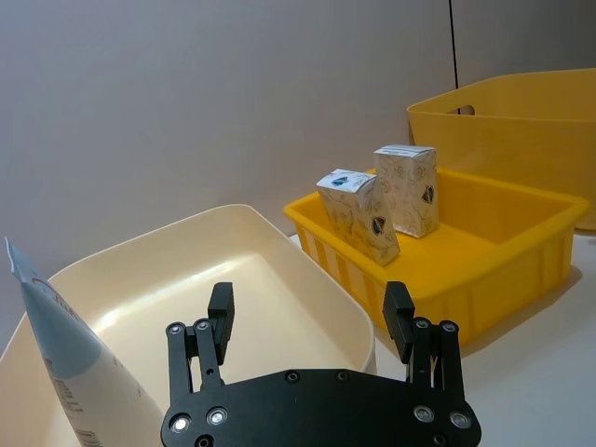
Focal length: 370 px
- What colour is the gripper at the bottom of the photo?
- The gripper is black.
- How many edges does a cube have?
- A cube has 12 edges.
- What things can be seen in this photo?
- Plastic bins, two small boxes, a tube, a gripper
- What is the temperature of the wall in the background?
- Can't tell from the photo.
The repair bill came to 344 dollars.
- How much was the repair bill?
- 344 dollars
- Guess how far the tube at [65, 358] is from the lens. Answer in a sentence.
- I'd say 18 cm.
